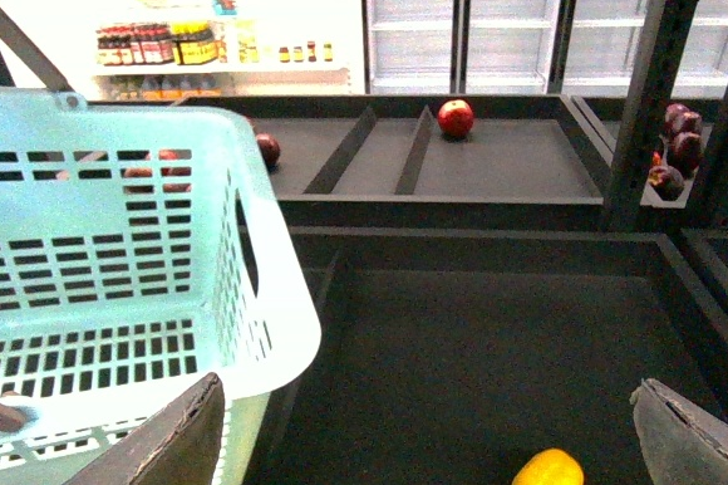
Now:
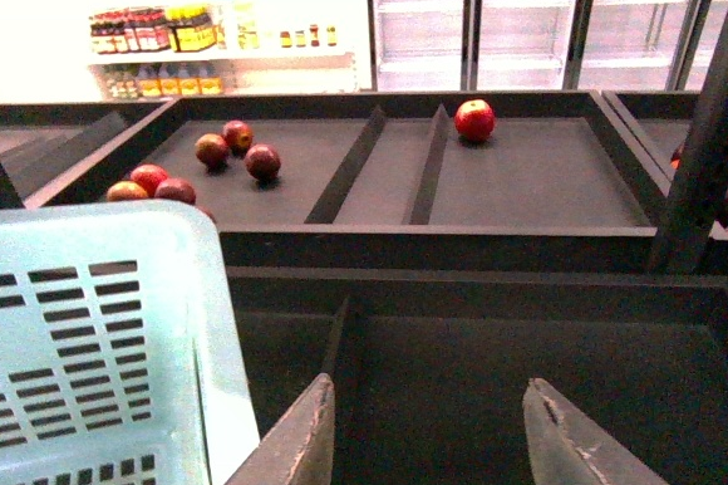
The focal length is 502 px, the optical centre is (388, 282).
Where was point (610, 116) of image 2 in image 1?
[577, 116]
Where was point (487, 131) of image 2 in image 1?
[466, 127]
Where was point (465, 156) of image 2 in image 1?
[446, 149]
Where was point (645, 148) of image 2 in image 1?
[602, 140]
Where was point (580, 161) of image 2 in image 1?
[547, 153]
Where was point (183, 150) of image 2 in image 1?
hidden
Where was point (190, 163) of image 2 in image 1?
hidden
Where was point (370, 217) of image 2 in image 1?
[360, 194]
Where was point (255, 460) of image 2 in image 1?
on the gripper
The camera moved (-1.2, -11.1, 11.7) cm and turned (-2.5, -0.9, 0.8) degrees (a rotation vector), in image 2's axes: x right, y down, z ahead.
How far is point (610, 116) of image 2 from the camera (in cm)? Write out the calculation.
In image 1: (577, 116)
Lens distortion: small
Without the rotation = (577, 116) rotated by (2.5, 0.9, -0.8) degrees = (587, 87)
Disparity in y = 87 - 116 = -29 px
Pixels from centre = 87 - 282 = -195 px
Depth = (focal length * move down - pixels from centre * move ahead) / disparity = (502 * (-11.1) - (-195) * 11.7) / (-29) = (-5572.2 - (-2281.5)) / (-29) = -3290.7 / (-29) = 113.5 cm
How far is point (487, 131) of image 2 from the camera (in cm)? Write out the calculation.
In image 1: (466, 127)
Lens distortion: small
Without the rotation = (466, 127) rotated by (2.5, 0.9, -0.8) degrees = (473, 101)
Disparity in y = 101 - 131 = -30 px
Pixels from centre = 101 - 282 = -181 px
Depth = (focal length * move down - pixels from centre * move ahead) / disparity = (502 * (-11.1) - (-181) * 11.7) / (-30) = (-5572.2 - (-2117.7)) / (-30) = -3454.5 / (-30) = 115.2 cm
